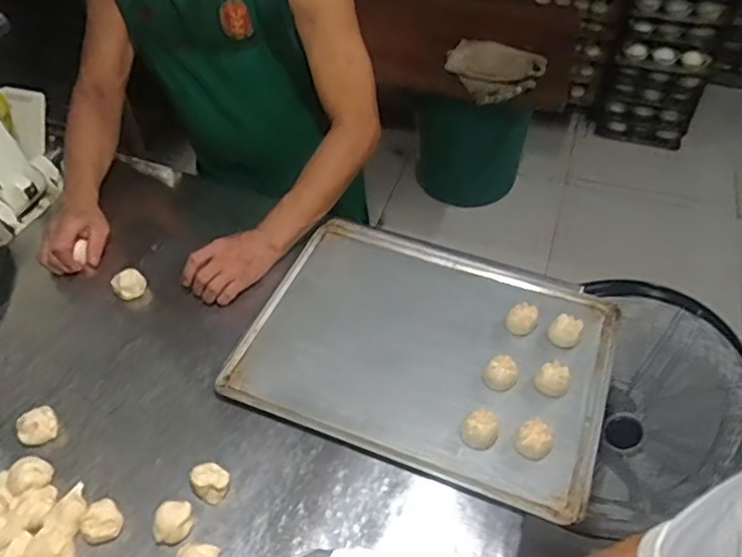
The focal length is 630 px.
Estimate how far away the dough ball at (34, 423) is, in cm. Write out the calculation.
Endpoints: (15, 425), (59, 425)
Physical size ≈ 5.5 cm
Apparent size = 59 - 15 = 44 px
Distance = focal length × physical size / apparent size = 630 × 5.5 / 44 = 78.8 cm
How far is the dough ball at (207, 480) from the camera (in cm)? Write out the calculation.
Endpoints: (210, 461), (210, 504)
Physical size ≈ 4.9 cm
Apparent size = 504 - 461 = 43 px
Distance = focal length × physical size / apparent size = 630 × 4.9 / 43 = 71.8 cm
